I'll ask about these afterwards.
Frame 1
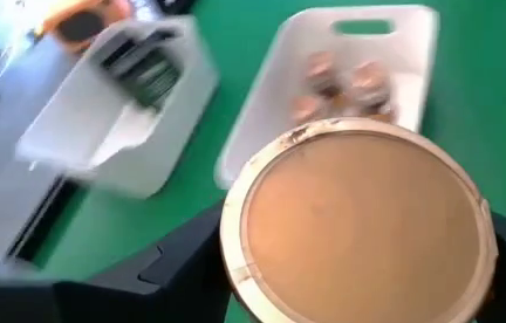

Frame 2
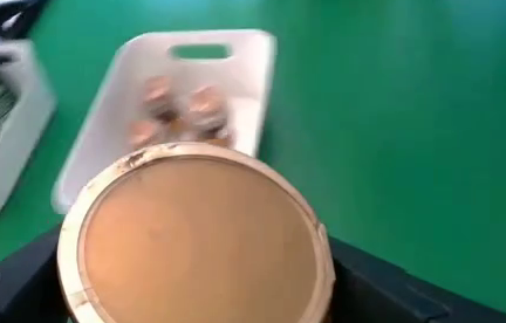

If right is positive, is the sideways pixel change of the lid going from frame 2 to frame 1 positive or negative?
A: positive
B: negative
A
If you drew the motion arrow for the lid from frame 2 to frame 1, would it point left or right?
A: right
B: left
A
